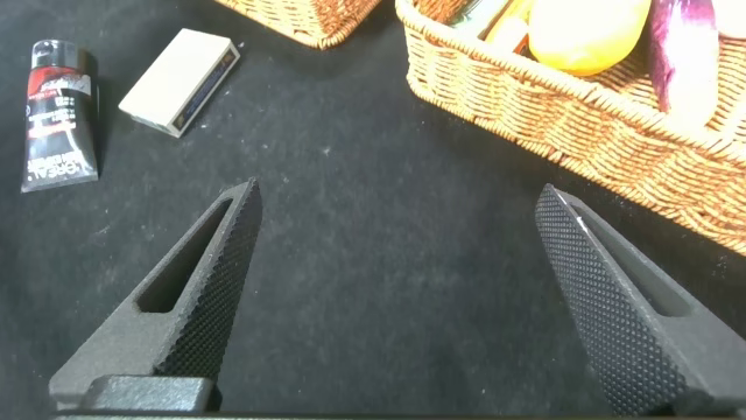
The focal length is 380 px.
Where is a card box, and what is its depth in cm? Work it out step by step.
Pixel: (182, 78)
Edges: (146, 124), (215, 35)
Size in the image = sqrt((215 - 146)^2 + (124 - 35)^2) = 113 px
Real size: about 9.7 cm
Depth = focal length * real size / size in the image = 380 * 9.7 / 113 = 32.6 cm
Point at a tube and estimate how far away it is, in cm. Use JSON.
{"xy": [56, 118], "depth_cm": 31.4}
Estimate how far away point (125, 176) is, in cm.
30.9
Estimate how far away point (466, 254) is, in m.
0.228
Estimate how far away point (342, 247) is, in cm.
24.6
